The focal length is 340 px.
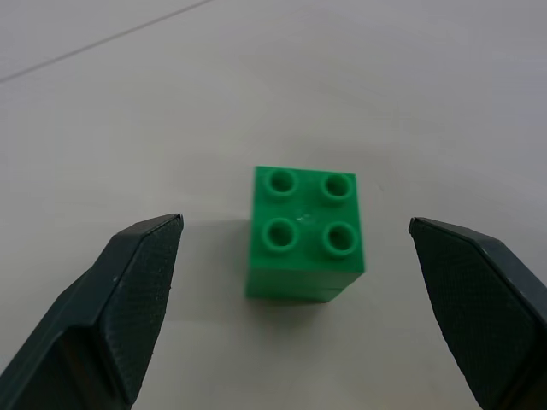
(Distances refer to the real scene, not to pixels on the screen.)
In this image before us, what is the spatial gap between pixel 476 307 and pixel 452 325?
0.40 inches

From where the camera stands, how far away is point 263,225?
0.314ft

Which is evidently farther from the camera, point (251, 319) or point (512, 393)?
point (251, 319)

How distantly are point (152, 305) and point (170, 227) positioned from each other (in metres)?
0.022

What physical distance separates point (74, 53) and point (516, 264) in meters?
0.219

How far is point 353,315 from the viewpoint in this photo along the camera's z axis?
113 mm

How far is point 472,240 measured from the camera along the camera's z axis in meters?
0.074

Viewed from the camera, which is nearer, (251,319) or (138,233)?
(138,233)

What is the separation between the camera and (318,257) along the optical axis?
3.63 inches

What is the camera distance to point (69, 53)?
183 millimetres

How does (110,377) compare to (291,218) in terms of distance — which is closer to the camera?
(110,377)

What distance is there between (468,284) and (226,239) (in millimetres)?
79

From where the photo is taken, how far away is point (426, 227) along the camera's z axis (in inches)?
3.68

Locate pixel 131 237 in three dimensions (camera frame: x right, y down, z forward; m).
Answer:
(-0.031, 0.007, 0.073)

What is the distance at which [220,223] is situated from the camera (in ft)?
0.417

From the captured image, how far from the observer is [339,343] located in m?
0.109

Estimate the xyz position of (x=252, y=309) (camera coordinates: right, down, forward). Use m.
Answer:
(-0.007, 0.035, 0.114)

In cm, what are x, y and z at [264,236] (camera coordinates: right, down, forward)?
(-0.2, 0.8, 9.3)

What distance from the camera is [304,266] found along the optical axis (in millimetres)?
91

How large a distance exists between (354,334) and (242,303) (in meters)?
0.038
